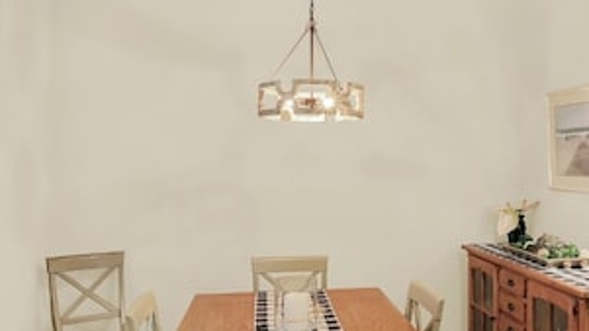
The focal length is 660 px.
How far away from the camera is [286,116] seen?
2770mm

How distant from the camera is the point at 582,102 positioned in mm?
3629

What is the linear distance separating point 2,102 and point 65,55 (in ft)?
2.75

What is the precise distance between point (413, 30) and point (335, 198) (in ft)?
4.15

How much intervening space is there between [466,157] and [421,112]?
448 mm

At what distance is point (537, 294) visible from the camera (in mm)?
3251

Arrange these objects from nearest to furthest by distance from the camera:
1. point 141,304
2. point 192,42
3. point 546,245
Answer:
point 141,304, point 546,245, point 192,42

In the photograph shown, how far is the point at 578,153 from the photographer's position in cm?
368

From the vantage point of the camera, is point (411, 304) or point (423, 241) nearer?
point (411, 304)

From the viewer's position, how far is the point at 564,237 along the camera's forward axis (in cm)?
386

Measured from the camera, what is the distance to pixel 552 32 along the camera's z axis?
405 centimetres

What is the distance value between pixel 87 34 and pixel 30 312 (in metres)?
1.70

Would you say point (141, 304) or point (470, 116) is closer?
point (141, 304)

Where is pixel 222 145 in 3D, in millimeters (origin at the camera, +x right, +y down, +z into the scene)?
(-448, -117, 4368)

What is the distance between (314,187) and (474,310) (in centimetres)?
137

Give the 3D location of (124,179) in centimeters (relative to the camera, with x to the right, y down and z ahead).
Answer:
(-104, 10, 432)

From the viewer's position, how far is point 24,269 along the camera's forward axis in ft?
12.5

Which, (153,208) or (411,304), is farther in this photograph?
(153,208)

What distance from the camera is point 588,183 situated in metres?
3.57

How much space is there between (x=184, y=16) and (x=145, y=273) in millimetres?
1636

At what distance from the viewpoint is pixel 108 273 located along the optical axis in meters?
4.19

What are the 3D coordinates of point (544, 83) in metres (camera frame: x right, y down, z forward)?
(1.63, -0.54, 4.16)

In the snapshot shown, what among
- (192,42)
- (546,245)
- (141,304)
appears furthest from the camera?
(192,42)
